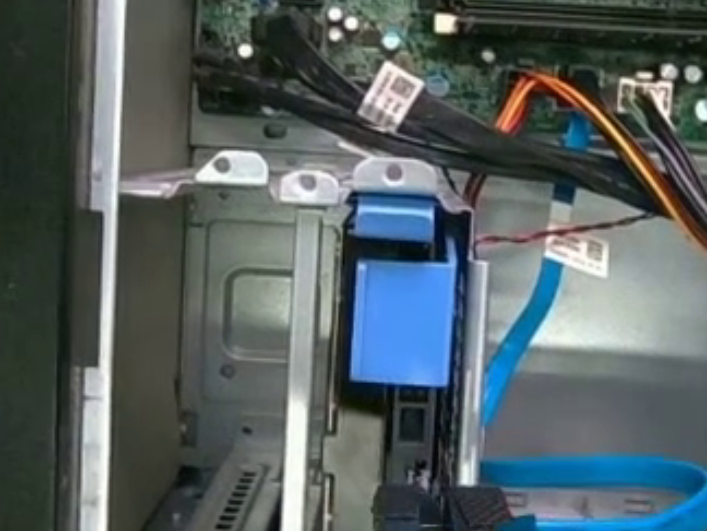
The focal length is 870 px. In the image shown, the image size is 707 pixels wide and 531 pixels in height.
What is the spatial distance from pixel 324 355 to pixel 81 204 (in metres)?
0.061

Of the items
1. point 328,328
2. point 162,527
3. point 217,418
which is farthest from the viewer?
point 217,418

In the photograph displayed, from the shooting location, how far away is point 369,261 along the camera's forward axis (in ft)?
0.602

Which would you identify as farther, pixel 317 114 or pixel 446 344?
pixel 317 114

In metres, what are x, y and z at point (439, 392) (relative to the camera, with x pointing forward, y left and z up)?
(0.193, -0.019, -0.028)

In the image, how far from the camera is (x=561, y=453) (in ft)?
1.147

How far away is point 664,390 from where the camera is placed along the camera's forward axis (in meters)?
0.345

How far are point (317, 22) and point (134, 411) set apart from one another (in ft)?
0.476

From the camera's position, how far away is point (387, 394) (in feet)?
0.630

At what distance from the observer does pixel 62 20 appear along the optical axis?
0.538 feet

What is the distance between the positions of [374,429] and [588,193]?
0.413 ft

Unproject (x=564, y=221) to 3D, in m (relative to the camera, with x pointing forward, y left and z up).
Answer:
(0.276, -0.068, 0.014)

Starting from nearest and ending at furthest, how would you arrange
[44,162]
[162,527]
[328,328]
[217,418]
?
[44,162], [328,328], [162,527], [217,418]

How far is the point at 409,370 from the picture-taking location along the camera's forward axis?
0.613 ft

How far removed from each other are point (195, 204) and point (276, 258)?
0.038 metres

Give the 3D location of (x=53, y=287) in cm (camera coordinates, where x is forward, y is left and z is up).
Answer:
(17.2, 5.9, -0.4)

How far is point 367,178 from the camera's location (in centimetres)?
18.0

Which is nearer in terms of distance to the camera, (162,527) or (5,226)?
(5,226)

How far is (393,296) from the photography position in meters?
0.184

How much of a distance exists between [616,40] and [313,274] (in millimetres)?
170

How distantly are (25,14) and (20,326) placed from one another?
0.199 ft

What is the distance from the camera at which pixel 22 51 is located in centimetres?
16.5

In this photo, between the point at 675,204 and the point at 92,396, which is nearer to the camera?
the point at 92,396
